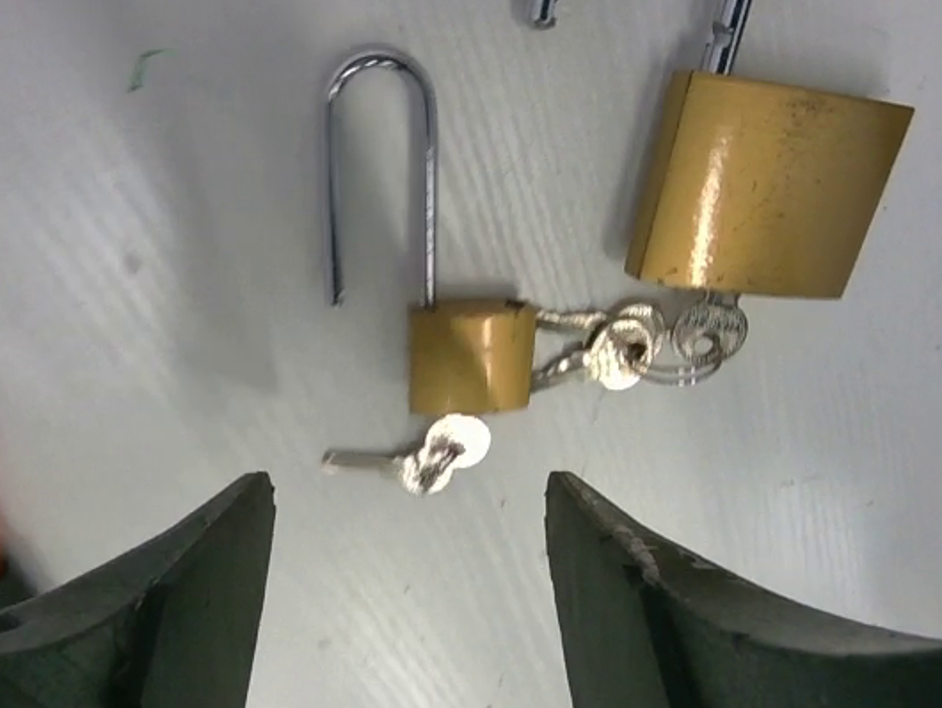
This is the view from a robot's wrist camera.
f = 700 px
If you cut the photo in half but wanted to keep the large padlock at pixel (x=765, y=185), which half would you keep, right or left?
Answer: right
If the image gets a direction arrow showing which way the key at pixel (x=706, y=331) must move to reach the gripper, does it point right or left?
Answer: left
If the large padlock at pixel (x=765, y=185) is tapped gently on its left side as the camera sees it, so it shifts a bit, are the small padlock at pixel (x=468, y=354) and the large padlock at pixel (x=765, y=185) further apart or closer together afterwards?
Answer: further apart
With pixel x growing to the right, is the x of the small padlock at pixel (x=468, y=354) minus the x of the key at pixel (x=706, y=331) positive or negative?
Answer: negative
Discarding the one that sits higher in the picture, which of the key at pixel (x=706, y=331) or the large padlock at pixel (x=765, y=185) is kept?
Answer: the key
